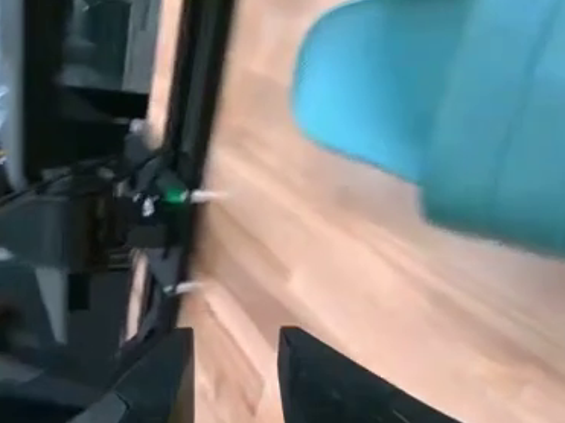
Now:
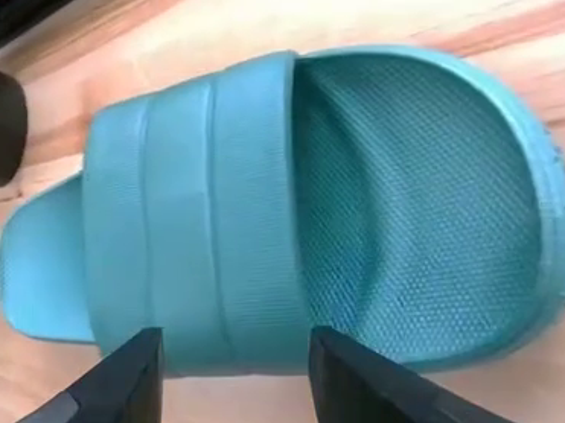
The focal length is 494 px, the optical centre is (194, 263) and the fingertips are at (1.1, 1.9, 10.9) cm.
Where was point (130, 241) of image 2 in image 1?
[497, 105]
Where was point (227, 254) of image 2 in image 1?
out of view
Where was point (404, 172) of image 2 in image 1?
out of view
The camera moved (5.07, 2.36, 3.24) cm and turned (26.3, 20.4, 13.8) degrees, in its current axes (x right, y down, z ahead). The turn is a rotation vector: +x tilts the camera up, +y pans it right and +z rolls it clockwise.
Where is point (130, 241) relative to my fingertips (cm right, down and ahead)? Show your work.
Match in image 1: (497, 105)
Lens distortion: small
Without the rotation = (497, 105) rotated by (-26.3, -20.4, -13.8) degrees = (269, 305)
Shift in x = 269 - 130 = 139 px
Pixels from centre = 269 - 194 = 75 px
Depth = (focal length * move right - pixels from centre * move ahead) / shift = (494 * 5.07 - 75 * 3.24) / 139 = (2504.58 - 243) / 139 = 2261.58 / 139 = 16.3 cm
Right of the camera = (x - centre x) * depth / focal length = (130 - 194) * 16.3 / 494 = -2.1 cm
Down from the camera = (y - centre y) * depth / focal length = (241 - 263) * 16.3 / 494 = -0.7 cm
Offset = (right, down, depth) - fingertips = (-2.1, -0.7, 16.3) - (1.1, 1.9, 10.9) = (-3.2, -2.6, 5.4) cm
Between the fingers? no
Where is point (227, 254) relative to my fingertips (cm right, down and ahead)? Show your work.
Match in image 1: out of view, so can't triangulate
Depth by eye ~ 13.9 cm
Right of the camera = (x - centre x) * depth / focal length = (227 - 194) * 13.9 / 494 = 0.9 cm
Down from the camera = (y - centre y) * depth / focal length = (254 - 263) * 13.9 / 494 = -0.3 cm
Offset = (right, down, depth) - fingertips = (0.9, -0.3, 13.9) - (1.1, 1.9, 10.9) = (-0.2, -2.2, 3.0) cm
Between the fingers? no
